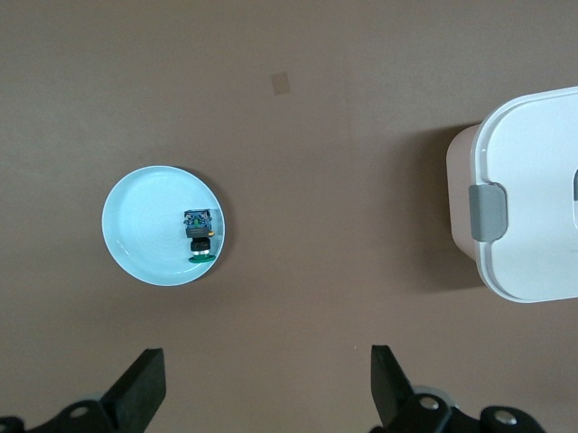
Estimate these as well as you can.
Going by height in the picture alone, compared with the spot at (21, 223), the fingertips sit lower.
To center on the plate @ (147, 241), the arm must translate left.
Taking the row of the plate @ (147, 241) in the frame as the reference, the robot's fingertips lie below it.
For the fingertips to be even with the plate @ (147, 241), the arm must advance 0.379 m.
